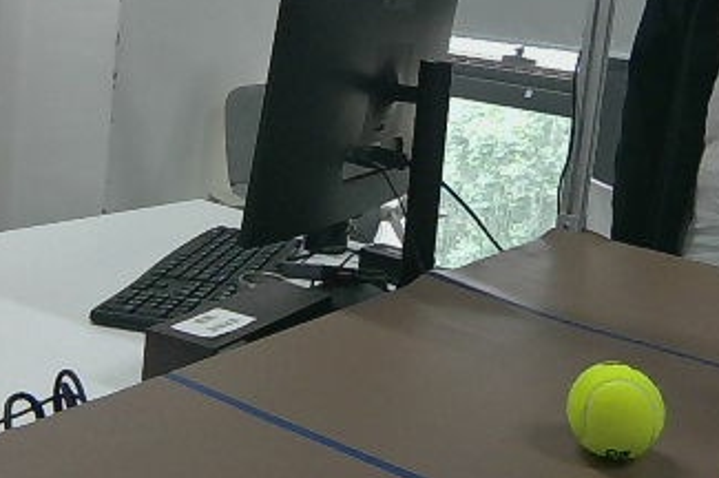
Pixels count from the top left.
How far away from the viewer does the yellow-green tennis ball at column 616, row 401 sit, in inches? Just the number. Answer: 28.5
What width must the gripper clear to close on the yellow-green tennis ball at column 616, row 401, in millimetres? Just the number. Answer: 67
